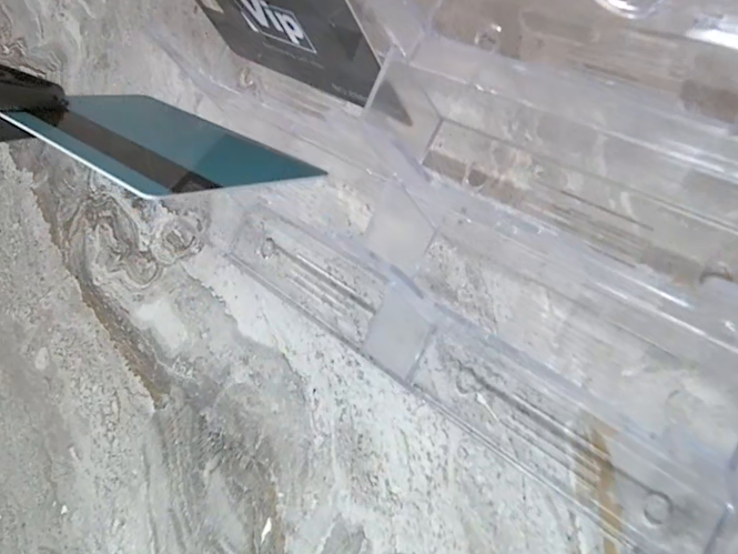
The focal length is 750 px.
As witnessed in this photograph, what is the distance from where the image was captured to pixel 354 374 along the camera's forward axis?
25.3cm

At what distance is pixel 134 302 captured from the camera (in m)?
0.33

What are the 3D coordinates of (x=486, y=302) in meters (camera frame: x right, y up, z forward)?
(0.036, -0.007, 0.233)

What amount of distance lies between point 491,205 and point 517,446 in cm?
7.1

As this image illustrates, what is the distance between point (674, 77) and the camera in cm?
21.6

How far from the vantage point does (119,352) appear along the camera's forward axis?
0.32m

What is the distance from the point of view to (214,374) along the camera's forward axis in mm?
288

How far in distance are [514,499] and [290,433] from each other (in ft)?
0.28

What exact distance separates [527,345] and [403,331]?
0.04 metres

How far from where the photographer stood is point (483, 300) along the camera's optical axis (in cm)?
23.3

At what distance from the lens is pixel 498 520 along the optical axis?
0.706 feet

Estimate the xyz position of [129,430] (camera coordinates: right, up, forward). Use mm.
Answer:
(-99, -58, 307)

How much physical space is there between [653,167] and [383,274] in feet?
0.30

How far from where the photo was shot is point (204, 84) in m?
0.34

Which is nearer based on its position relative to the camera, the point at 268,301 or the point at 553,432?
the point at 553,432

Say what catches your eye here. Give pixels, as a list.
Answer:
- teal credit card [198,152]
- clear acrylic rack [667,158]

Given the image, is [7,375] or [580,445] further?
[7,375]
